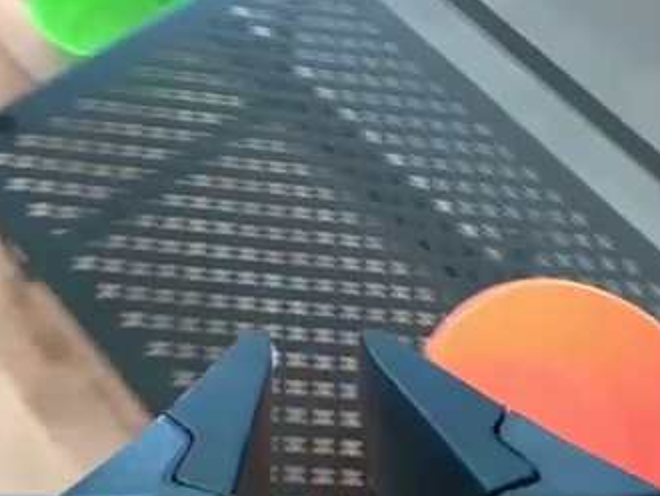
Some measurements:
Prompt: If the image is split into two equal columns numbered 0 and 1 from the left, which holds the small glossy orange plastic bowl located at (x=557, y=349), column 0 or column 1?
Response: column 1

Prompt: With the camera held level facing south, which way from centre lies the small glossy orange plastic bowl located at (x=557, y=349), west or east?
Response: west

